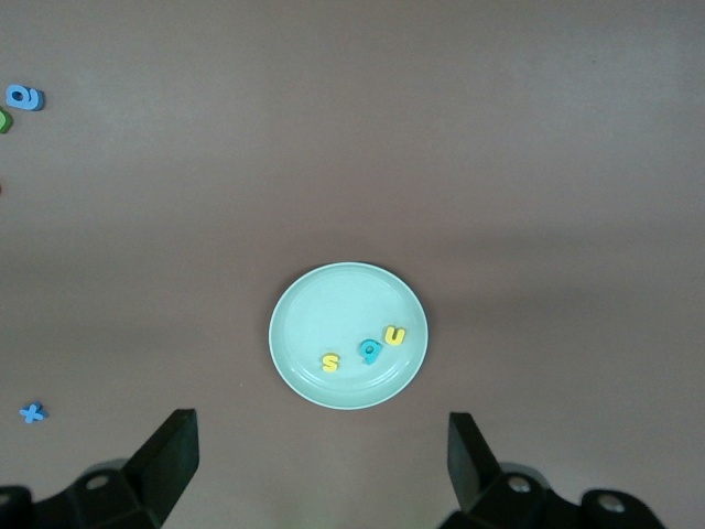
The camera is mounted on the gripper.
Prompt: In the real world, how wide is the pale mint-green plate at pixel (320,386), in centimeters?
Response: About 19.8 cm across.

Prompt: Distance of the green plate at pixel (320,310) relative to the pale mint-green plate at pixel (320,386), in centimeters?
Response: About 10.4 cm, straight-line.

Prompt: How far back from the lens is the pale mint-green plate at pixel (320,386), in centimeters?
Response: Looks like 56.1 cm.

